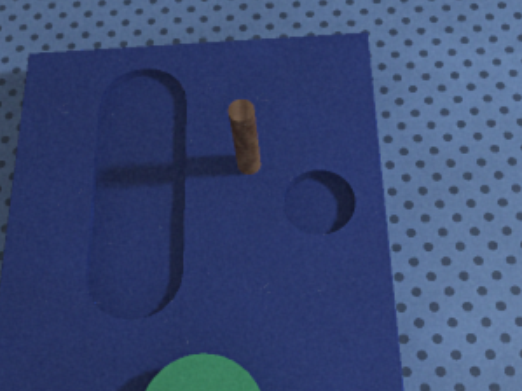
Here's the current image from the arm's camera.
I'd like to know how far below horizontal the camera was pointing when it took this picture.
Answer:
63 degrees
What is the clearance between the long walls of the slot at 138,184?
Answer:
3.6 cm
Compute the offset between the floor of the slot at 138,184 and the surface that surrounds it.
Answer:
0.5 cm
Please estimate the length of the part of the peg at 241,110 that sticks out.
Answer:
3.7 cm
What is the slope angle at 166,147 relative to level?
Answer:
0 degrees
